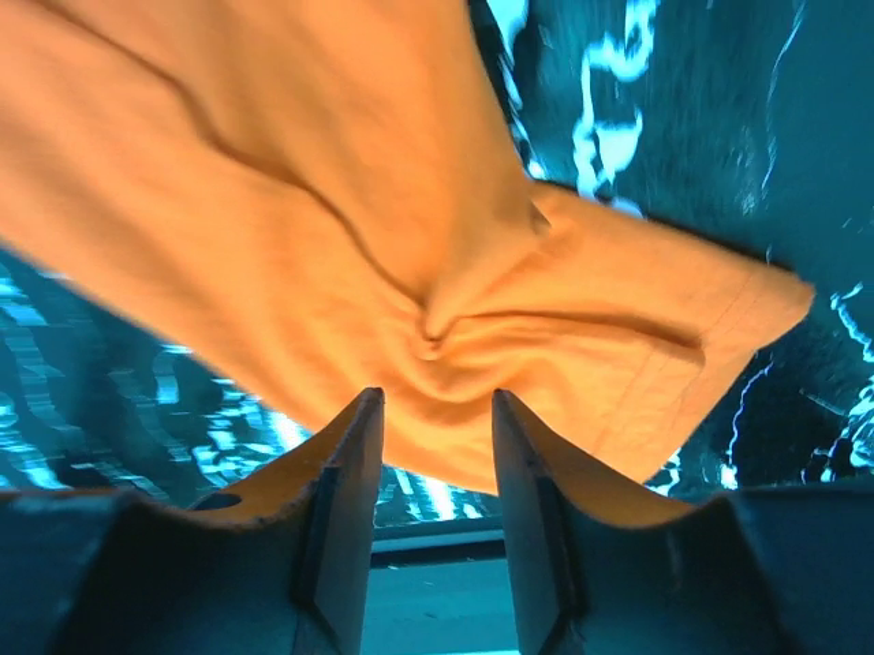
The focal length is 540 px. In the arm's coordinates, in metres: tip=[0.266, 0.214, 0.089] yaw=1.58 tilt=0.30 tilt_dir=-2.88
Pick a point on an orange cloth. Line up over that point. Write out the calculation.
Orange cloth: at (287, 184)
Where the gripper would land: (450, 290)
Gap right in the image ≈ -0.060 m
Gap up in the image ≈ 0.038 m
Image right, in the arm's axes = (cos(yaw), sin(yaw)) = (cos(1.58), sin(1.58)) = (-0.009, 1.000)
Image up, in the arm's axes = (-sin(yaw), cos(yaw)) = (-1.000, -0.009)
Move = gap right × image right + gap up × image up = -0.060 × (-0.009, 1.000) + 0.038 × (-1.000, -0.009) = (-0.037, -0.060) m
Goal = tip + move = (0.266, 0.214) + (-0.037, -0.060) = (0.229, 0.154) m
Length of the move = √((-0.037)² + (-0.060)²) = 0.070 m
Lined up to begin with (within 0.02 m)? 0.070 ≥ 0.02, so no
